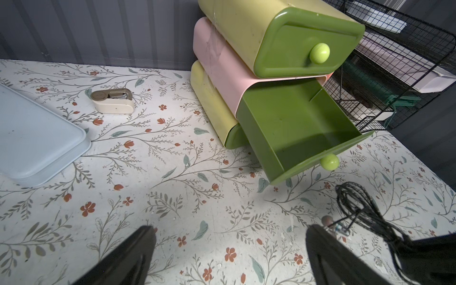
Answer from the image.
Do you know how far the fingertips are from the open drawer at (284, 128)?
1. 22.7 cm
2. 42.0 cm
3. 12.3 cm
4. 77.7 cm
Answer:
1
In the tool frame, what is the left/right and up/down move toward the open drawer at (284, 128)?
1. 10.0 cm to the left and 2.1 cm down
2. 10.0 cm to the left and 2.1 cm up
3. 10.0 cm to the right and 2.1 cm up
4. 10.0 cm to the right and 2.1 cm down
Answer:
4
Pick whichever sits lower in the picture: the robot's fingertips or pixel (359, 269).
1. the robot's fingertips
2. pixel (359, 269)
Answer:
2
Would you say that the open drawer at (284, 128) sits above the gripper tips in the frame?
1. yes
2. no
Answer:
1
